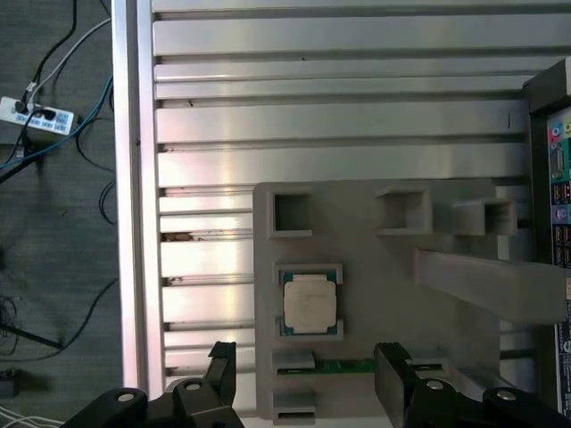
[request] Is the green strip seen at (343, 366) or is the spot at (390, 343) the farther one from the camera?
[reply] The green strip seen at (343, 366)
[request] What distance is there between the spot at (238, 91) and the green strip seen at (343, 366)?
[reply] 25.7cm
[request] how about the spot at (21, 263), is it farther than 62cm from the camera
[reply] Yep
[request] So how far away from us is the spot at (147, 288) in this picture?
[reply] 31.0cm
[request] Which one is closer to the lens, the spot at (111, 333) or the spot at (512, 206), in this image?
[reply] The spot at (512, 206)
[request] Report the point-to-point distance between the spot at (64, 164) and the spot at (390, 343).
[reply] 125.6cm
